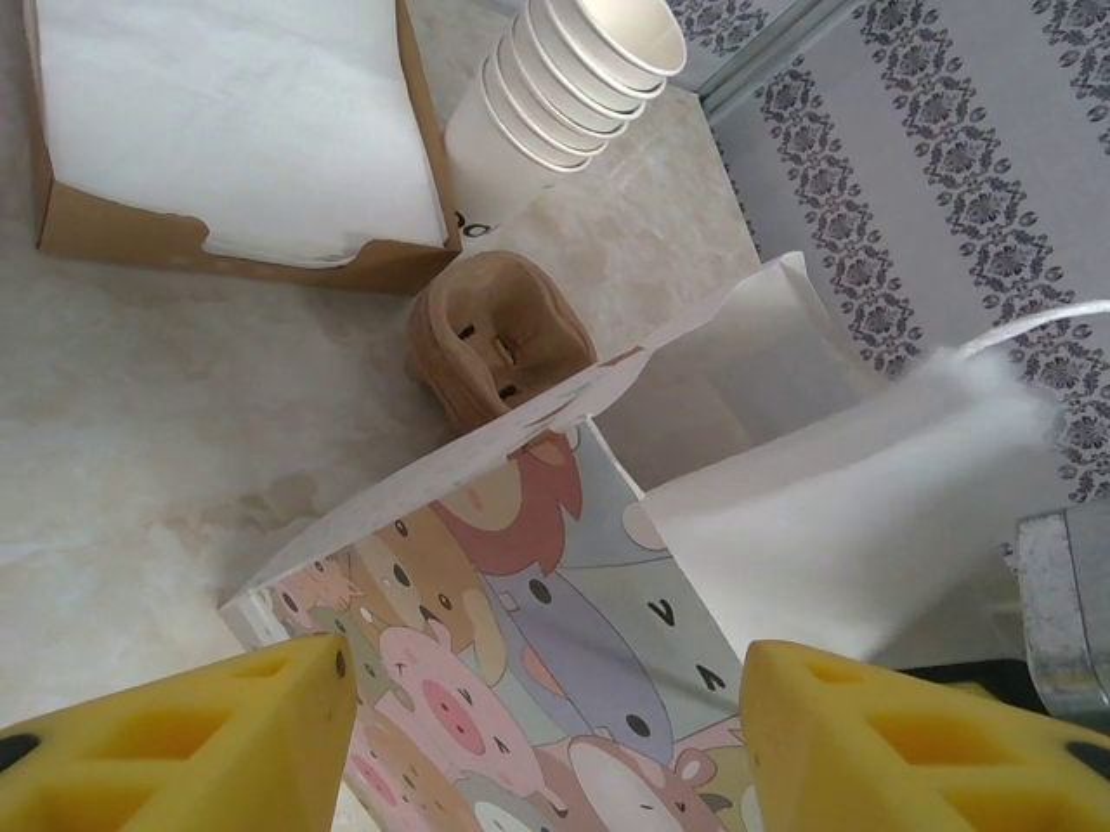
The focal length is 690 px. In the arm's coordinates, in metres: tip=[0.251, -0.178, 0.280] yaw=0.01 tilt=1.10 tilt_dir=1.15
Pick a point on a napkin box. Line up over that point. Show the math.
Napkin box: at (82, 226)
Spot straight below the gripper: (135, 739)
Gap right in the image ~ -0.082 m
Gap up in the image ~ 0.205 m
Image right, in the arm's axes = (cos(yaw), sin(yaw)) = (cos(0.01), sin(0.01)) = (1.000, 0.010)
Image up, in the arm's axes = (-sin(yaw), cos(yaw)) = (-0.010, 1.000)
Move = gap right * image right + gap up * image up = -0.082 * (1.000, 0.010) + 0.205 * (-0.010, 1.000) = (-0.084, 0.204) m
Goal = tip + move = (0.251, -0.178) + (-0.084, 0.204) = (0.167, 0.026) m
Distance to move = sqrt((-0.084)**2 + 0.204**2) = 0.221 m
Lined up to begin with (within 0.02 m)? 0.221 >= 0.02, so no
